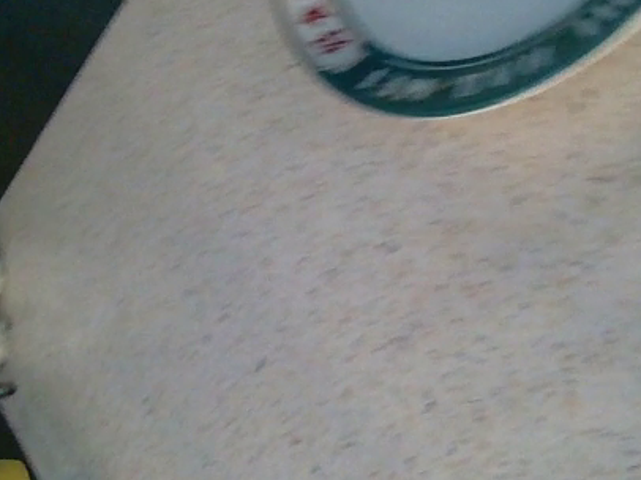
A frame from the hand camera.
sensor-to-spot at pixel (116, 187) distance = 17.0 inches
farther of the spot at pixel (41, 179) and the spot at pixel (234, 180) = the spot at pixel (41, 179)
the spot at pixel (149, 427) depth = 15.2 inches
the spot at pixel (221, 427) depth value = 13.5 inches
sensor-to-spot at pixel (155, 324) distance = 15.3 inches
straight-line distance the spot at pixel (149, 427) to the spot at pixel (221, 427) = 2.8 inches
